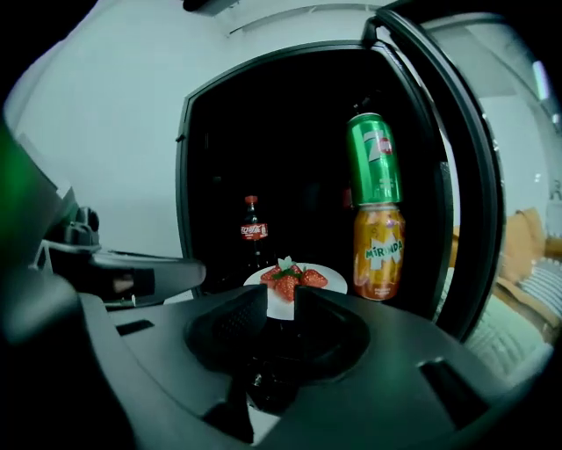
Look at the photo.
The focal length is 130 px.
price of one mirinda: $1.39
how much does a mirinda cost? $1.39
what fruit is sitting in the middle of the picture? strawberries
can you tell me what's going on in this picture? a gripper is in front of an open black fridge holding a bottle of cola, a white plate of strawberries, and a green can stacked on an orange one.
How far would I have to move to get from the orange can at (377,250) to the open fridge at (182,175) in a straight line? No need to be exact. 29 cm.
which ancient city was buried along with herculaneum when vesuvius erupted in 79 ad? pompeii
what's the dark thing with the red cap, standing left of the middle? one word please bottle
